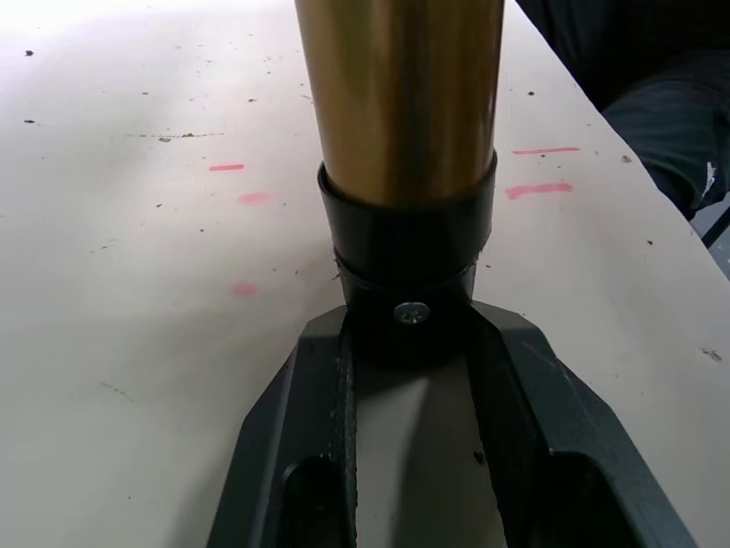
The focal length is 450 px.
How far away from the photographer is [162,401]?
92mm

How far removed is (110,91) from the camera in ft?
0.601

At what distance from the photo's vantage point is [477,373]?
85mm

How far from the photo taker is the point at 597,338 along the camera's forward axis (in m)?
0.102

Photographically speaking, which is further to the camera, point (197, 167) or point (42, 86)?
point (42, 86)

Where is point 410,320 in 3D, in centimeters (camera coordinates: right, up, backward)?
(0.8, -0.8, -8.2)

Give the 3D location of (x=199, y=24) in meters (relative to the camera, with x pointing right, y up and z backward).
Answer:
(-0.086, 0.129, -0.231)

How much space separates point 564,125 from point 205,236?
13.1 cm

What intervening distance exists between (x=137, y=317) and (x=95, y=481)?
38mm

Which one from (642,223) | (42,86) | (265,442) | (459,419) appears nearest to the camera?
(265,442)

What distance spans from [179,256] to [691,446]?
0.123 meters

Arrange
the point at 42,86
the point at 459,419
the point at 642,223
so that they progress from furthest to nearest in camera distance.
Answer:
the point at 42,86, the point at 642,223, the point at 459,419

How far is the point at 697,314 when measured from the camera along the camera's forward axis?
0.106 m

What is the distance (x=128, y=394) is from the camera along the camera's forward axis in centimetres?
9.4

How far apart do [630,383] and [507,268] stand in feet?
0.127

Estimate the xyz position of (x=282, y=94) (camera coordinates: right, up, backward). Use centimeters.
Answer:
(-3.4, 7.3, -18.2)

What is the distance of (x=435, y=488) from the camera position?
0.081 m

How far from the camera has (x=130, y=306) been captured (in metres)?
0.110

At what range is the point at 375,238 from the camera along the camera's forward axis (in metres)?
0.071

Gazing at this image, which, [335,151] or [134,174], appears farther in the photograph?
[134,174]

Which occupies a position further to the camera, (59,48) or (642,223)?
(59,48)

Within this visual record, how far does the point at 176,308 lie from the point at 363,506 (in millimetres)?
63

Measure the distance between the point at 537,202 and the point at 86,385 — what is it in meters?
0.127
